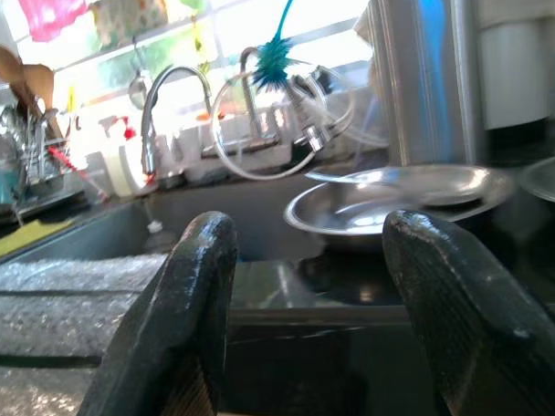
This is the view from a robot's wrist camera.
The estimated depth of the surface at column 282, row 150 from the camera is 29.8 inches.
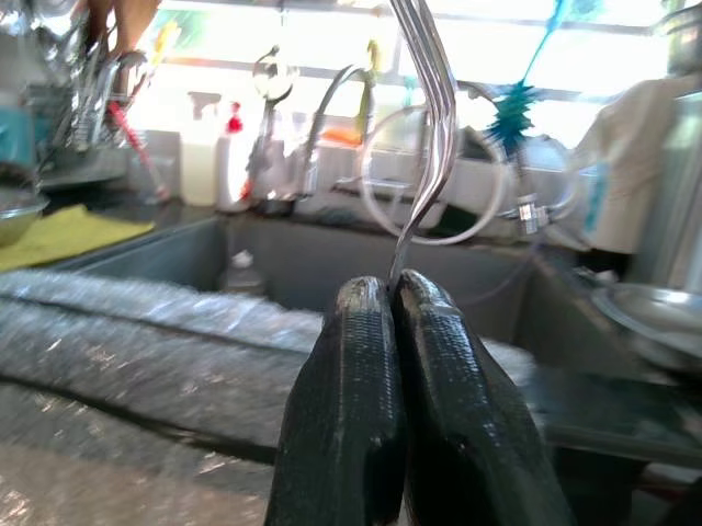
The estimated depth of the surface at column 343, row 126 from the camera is 30.8 inches.
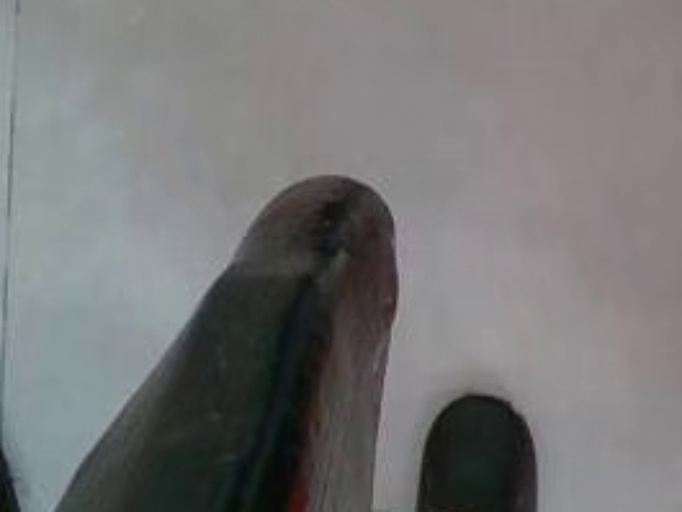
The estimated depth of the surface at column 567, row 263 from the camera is 25.1 inches.
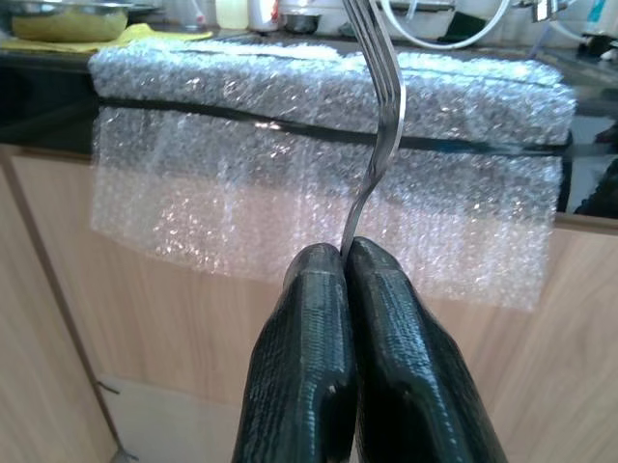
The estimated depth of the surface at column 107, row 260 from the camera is 21.5 inches.
